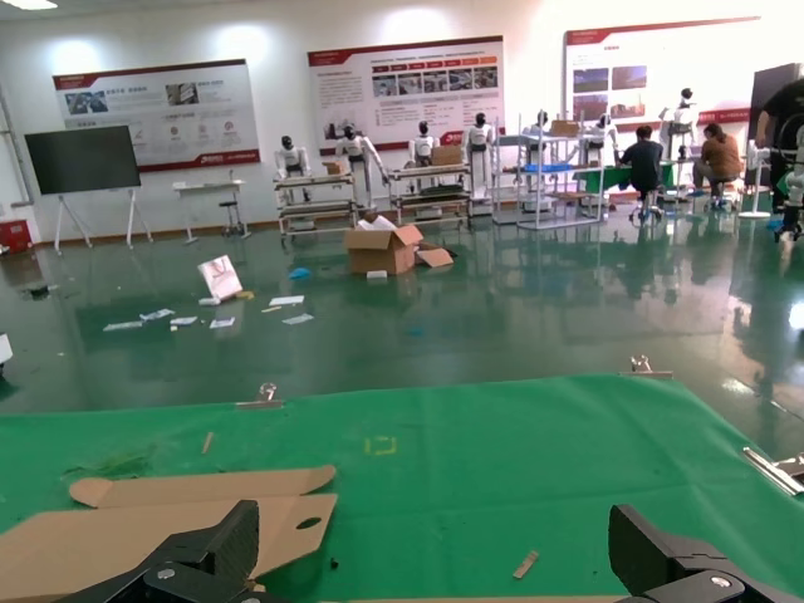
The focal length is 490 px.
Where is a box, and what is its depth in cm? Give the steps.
Position in the image: (374, 250)
Endpoints: (349, 254), (413, 248)
Apparent size = √((413 - 349)² + (254 - 248)²) = 64 px
True size ≈ 58.7 cm
Depth = focal length × true size / apparent size = 490 × 58.7 / 64 = 449.4 cm
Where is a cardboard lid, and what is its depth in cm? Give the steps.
Position in the image: (96, 493)
Endpoints: (71, 495), (330, 480)
Apparent size = √((330 - 71)² + (495 - 480)²) = 259 px
True size ≈ 30.2 cm
Depth = focal length × true size / apparent size = 490 × 30.2 / 259 = 57.1 cm
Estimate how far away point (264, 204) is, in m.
6.65
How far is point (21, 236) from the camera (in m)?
6.39
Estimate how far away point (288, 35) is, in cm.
606.2
